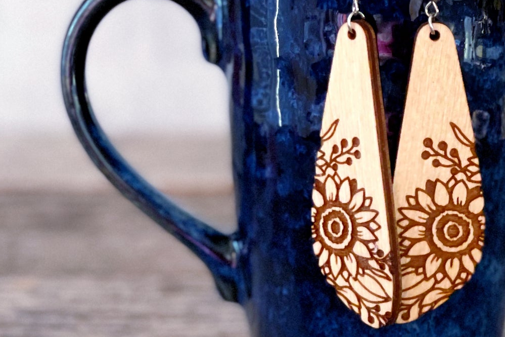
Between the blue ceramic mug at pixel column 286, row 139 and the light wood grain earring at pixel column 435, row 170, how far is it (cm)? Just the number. 4.1
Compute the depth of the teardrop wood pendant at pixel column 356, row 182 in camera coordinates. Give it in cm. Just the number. 44.8
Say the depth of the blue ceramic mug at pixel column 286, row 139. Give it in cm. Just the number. 46.0
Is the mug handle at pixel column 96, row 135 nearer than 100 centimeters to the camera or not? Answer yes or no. Yes
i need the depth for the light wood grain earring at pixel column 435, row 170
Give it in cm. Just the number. 45.1
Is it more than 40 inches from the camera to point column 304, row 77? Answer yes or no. No
